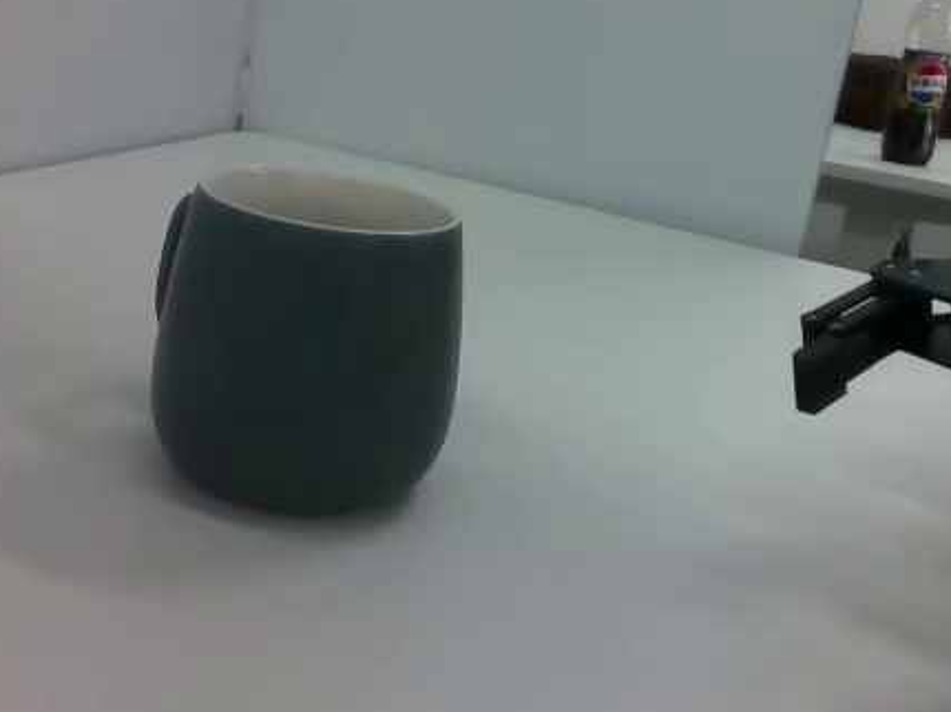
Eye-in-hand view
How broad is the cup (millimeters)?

91

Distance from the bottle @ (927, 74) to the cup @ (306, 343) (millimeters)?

1466

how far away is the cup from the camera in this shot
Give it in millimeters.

377

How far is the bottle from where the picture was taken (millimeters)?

1671

